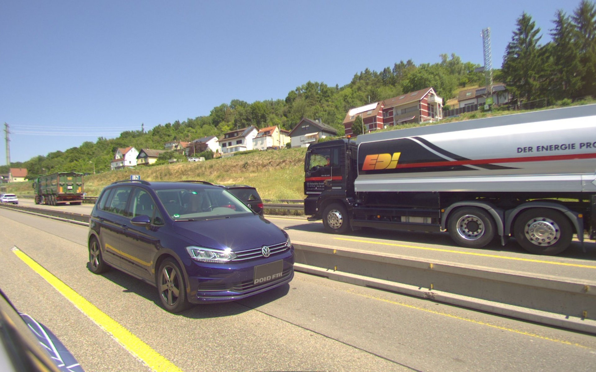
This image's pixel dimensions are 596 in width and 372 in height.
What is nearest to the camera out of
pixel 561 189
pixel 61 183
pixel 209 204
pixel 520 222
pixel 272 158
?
pixel 209 204

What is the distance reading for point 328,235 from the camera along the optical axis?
389 inches

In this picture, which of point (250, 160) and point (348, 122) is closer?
point (250, 160)

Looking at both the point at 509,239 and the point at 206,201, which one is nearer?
the point at 206,201

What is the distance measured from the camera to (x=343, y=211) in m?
9.72

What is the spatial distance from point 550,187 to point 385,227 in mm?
3845

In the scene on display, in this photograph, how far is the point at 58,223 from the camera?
1499 cm

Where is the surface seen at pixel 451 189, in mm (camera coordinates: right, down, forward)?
(3886, 114, 7596)

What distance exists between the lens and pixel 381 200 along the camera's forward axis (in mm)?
8941

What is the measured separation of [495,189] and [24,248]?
39.2 ft

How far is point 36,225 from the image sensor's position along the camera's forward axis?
14474 millimetres

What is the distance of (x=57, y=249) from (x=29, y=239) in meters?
3.01

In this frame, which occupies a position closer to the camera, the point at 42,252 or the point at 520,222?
the point at 520,222

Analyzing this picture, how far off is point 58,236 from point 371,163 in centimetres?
1067

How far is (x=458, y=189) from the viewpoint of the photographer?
749 centimetres

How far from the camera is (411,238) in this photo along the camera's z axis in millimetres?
8457

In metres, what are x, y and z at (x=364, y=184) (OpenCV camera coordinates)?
(2.12, -0.02, 9.28)

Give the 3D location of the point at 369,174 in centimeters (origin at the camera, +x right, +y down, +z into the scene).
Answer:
(224, -29, 909)

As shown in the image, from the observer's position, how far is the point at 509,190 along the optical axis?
6867 millimetres

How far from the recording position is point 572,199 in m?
7.65

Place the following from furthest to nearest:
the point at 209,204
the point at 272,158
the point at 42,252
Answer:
1. the point at 272,158
2. the point at 42,252
3. the point at 209,204

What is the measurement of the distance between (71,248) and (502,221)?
10.6 metres

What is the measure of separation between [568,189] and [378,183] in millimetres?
4088
